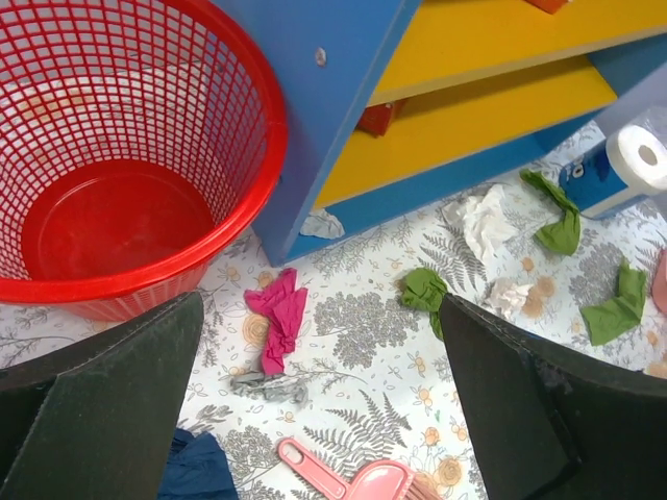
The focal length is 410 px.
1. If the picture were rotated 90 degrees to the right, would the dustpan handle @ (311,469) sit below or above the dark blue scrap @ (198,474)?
below
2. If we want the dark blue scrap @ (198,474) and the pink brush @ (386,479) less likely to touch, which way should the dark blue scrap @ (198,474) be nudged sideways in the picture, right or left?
left
